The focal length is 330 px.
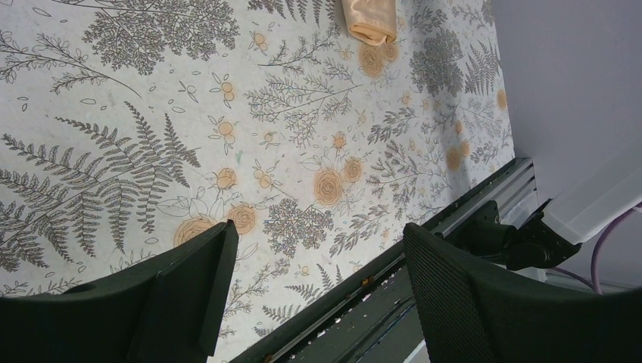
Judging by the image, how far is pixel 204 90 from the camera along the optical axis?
0.275 m

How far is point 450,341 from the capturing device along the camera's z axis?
0.308 feet

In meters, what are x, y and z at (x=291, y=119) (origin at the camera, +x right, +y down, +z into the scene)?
(-0.031, -0.067, 0.329)

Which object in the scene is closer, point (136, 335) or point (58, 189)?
point (136, 335)

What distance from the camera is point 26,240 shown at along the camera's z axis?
205mm

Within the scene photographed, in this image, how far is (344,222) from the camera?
374 millimetres

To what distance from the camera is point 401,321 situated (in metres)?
0.430

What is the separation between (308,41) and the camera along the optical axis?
342mm

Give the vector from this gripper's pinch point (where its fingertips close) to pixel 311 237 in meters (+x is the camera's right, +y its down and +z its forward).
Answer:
(-0.009, 0.036, 0.195)

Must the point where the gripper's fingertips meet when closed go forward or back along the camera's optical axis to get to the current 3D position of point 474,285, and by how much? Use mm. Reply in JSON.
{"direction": "back", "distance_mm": 71}

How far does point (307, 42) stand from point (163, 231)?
23.3 cm

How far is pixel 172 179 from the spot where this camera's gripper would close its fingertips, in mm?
163

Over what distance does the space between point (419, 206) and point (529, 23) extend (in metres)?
0.469

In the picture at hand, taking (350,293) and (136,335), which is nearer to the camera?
(136,335)

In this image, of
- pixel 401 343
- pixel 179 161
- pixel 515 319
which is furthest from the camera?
pixel 401 343

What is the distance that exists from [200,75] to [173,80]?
0.074ft

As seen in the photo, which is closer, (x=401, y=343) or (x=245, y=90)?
(x=245, y=90)

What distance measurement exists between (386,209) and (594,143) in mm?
511

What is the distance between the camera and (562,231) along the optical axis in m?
0.406

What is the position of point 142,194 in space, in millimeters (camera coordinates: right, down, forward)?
(-137, 7, 246)

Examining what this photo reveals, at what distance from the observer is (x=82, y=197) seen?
22.3 centimetres

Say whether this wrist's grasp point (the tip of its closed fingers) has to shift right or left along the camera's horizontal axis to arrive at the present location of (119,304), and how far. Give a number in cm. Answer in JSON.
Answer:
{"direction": "left", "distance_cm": 3.9}

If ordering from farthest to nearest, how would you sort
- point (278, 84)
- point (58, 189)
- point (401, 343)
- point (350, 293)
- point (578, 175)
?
1. point (578, 175)
2. point (401, 343)
3. point (350, 293)
4. point (278, 84)
5. point (58, 189)

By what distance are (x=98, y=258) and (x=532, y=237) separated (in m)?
0.485

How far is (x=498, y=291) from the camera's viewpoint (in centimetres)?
6.9

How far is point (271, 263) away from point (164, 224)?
105mm

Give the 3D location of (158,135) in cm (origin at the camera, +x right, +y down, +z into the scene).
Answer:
(-12.8, -3.8, 25.3)
